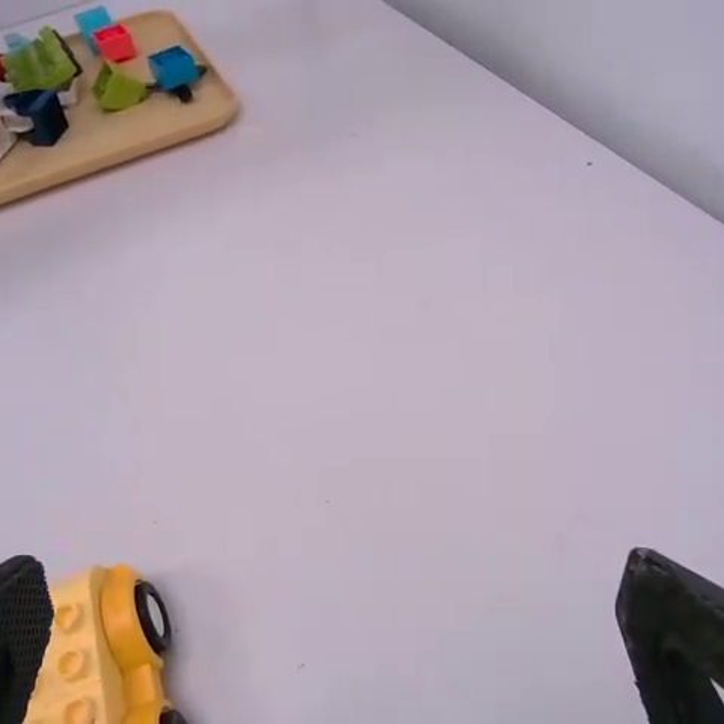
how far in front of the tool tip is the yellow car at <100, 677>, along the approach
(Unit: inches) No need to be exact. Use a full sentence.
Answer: Looking down the gripper's axis, the fingertips are behind the yellow car at <100, 677> by 2 in.
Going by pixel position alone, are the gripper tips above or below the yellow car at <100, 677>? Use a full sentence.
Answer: In the picture, the gripper tips are above the yellow car at <100, 677>.
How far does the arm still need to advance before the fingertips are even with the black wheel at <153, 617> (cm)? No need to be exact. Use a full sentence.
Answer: The axial distance from the jaws to the black wheel at <153, 617> is 9 cm.
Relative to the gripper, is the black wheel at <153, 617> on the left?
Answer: Yep.
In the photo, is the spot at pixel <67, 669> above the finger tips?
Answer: Nope.
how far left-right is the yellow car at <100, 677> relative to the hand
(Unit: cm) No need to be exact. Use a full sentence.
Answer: The side-to-side move that centers the gripper on the yellow car at <100, 677> is 7 cm to the left.
